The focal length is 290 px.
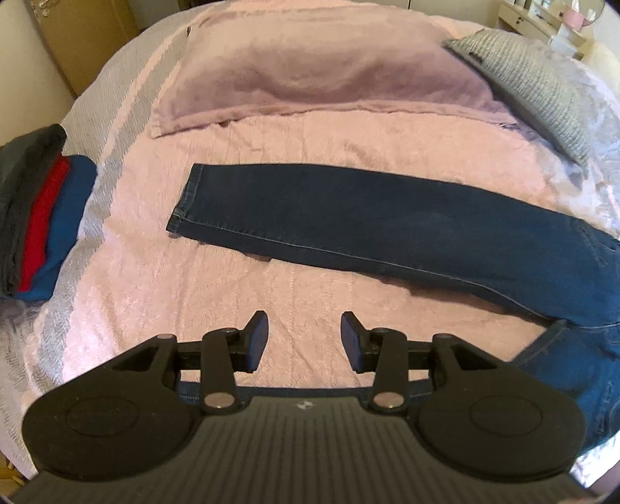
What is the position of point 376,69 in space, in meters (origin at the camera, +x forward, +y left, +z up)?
(0.455, -0.133, 0.335)

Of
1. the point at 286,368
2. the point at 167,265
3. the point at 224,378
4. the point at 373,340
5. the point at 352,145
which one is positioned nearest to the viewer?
the point at 224,378

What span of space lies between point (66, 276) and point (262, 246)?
32.6 centimetres

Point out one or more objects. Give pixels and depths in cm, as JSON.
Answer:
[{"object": "pink bedspread", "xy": [163, 295], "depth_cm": 34.9}]

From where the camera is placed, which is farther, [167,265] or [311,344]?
[167,265]

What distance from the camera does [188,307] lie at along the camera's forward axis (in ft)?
1.128

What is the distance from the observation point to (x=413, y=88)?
47.8 centimetres

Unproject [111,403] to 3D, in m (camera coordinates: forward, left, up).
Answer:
(0.051, 0.046, -0.037)

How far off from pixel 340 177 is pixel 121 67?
2.286ft

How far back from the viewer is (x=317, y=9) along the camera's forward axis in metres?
0.544

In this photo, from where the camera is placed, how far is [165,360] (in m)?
0.076

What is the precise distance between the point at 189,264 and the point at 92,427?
351mm

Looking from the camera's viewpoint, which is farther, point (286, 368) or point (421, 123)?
point (421, 123)

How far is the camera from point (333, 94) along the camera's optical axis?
0.477 metres

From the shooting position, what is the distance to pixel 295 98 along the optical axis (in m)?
0.480

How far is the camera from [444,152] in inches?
17.66

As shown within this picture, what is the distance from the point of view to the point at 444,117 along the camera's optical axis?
0.486 meters

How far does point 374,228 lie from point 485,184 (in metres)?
0.237
